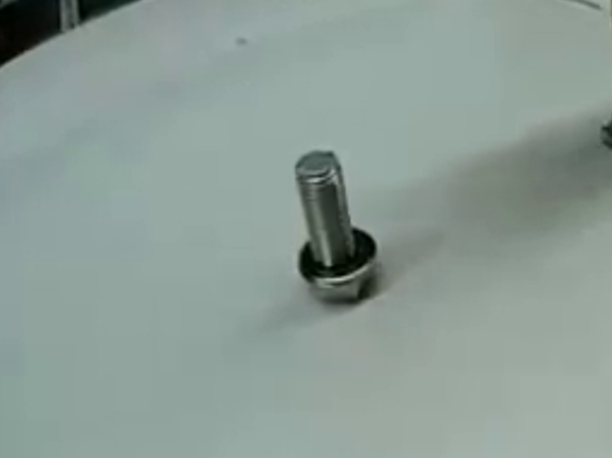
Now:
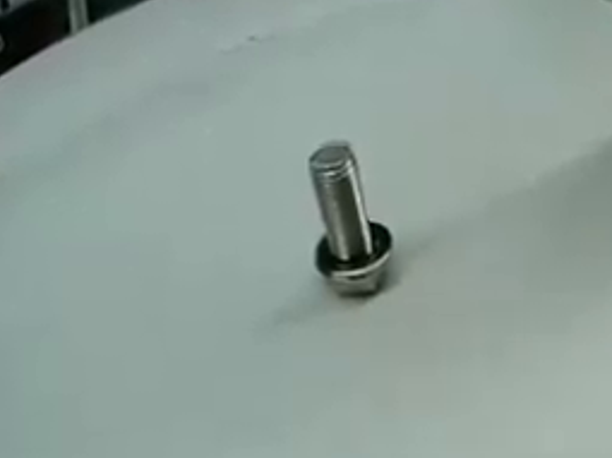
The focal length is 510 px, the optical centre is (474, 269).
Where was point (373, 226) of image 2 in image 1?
[356, 233]
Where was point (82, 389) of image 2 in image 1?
[71, 390]
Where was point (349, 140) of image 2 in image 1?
[334, 148]
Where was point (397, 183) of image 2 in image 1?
[382, 189]
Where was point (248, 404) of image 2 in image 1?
[235, 406]
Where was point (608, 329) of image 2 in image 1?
[589, 336]
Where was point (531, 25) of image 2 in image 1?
[519, 33]
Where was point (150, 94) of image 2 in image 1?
[139, 96]
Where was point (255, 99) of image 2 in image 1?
[244, 103]
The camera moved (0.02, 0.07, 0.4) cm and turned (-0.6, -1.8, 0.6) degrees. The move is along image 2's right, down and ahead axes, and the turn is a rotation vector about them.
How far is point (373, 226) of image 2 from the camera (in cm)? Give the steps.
In image 1: (356, 233)
Lens distortion: small
Corrected for the turn = (356, 233) rotated by (0.6, 1.8, -0.6) degrees = (372, 229)
Parallax in y = 229 - 226 = 3 px, too small to triangulate
Estimated depth ≈ 24.0 cm
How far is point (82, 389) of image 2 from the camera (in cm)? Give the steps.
In image 1: (71, 390)
Lens distortion: too large to triangulate
Estimated depth ≈ 19.5 cm
